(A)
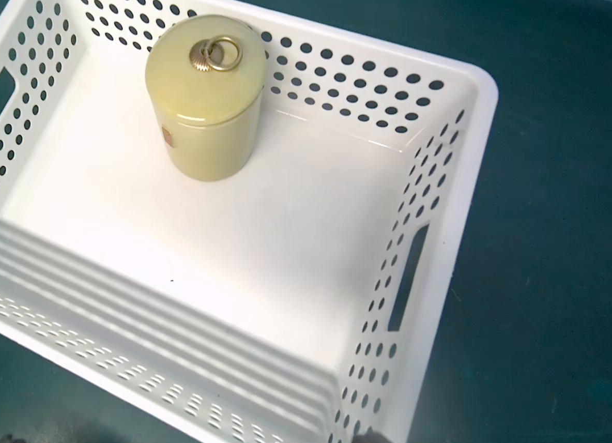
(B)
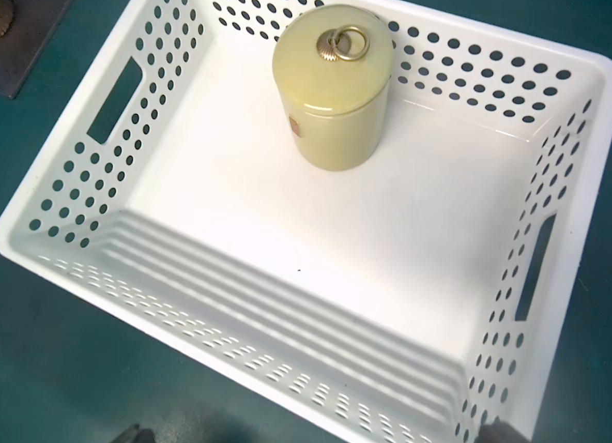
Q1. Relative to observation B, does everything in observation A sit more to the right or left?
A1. left

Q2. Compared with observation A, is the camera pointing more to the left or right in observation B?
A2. left

